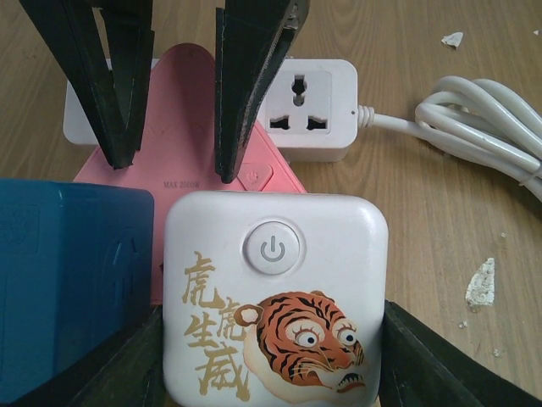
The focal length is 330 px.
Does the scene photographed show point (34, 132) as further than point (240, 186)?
Yes

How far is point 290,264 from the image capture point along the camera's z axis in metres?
0.08

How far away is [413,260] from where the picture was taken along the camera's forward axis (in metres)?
0.18

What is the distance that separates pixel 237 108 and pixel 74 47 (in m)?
0.05

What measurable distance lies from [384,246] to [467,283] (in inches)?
4.85

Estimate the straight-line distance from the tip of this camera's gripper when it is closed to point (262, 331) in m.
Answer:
0.02

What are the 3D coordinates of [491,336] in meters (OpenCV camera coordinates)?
(0.109, 0.063, 0.162)

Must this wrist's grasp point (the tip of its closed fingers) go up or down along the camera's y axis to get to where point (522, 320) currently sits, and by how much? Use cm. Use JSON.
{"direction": "down", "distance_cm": 2.2}

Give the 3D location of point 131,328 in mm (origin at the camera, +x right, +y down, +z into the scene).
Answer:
(-32, 28, 76)

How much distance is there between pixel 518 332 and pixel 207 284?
0.544 ft

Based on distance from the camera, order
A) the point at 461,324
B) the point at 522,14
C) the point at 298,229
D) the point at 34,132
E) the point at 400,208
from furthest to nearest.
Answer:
the point at 522,14
the point at 34,132
the point at 400,208
the point at 461,324
the point at 298,229

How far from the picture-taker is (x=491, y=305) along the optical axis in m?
0.17

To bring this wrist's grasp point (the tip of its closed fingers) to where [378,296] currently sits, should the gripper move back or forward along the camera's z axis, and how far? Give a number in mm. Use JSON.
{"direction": "back", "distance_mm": 17}

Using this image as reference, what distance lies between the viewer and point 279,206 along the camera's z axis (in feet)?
0.26

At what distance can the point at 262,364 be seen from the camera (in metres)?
0.08

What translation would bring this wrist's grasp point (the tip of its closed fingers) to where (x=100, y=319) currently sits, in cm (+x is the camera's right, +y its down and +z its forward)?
(-5.4, 0.1, 0.9)

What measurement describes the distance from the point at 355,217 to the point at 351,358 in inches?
1.21

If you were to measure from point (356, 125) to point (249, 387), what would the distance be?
13.7 centimetres

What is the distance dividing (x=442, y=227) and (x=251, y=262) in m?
0.15

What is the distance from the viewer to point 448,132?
0.597ft

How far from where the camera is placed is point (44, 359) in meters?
0.09

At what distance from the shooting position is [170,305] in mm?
81

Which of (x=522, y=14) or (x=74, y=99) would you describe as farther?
(x=522, y=14)

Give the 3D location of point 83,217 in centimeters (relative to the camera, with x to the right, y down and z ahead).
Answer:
(-5.3, 0.3, 9.4)

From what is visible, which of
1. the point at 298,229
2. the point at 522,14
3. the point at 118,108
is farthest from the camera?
the point at 522,14

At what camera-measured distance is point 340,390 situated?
5.4 centimetres

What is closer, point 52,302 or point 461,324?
point 52,302
